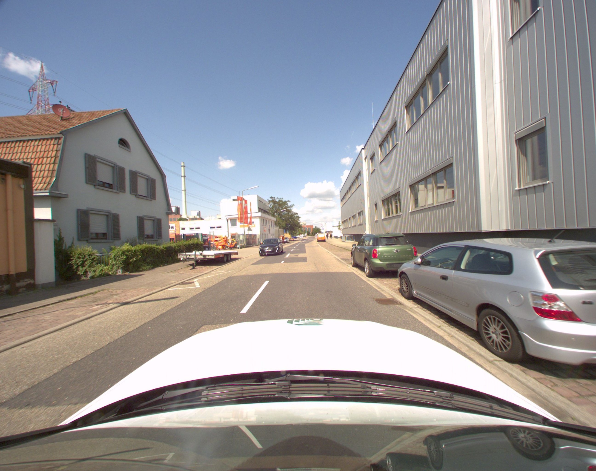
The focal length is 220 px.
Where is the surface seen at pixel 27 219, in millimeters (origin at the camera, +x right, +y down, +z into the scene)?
(-8978, -490, 7302)

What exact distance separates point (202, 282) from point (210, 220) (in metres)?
38.3

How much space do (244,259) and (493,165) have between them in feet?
48.3

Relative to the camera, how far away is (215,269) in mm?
12030

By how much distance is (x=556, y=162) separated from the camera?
598 centimetres

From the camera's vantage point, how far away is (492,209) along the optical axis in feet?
25.4

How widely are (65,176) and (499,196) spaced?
62.6 feet

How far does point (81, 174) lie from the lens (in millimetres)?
12027

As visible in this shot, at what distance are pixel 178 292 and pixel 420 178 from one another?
12.4 m

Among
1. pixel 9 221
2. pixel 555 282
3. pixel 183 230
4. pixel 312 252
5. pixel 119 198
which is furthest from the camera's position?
pixel 183 230

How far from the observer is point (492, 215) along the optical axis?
306 inches

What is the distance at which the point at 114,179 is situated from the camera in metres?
14.1

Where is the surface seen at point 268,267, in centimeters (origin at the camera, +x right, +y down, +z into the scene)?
(-166, 164, 1103)

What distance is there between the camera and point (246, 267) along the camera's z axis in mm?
11802

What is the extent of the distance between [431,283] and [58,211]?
15775 millimetres

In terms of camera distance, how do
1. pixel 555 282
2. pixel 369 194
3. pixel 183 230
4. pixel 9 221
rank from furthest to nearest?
pixel 183 230 > pixel 369 194 > pixel 9 221 > pixel 555 282

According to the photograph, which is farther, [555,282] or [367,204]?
[367,204]

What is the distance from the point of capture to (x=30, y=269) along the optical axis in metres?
7.34

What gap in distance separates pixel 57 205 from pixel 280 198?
221 feet

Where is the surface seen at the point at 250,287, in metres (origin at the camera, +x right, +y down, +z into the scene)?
(-1.55, 1.59, 6.74)

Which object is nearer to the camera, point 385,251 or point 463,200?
point 385,251

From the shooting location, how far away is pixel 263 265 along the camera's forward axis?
12.2 m
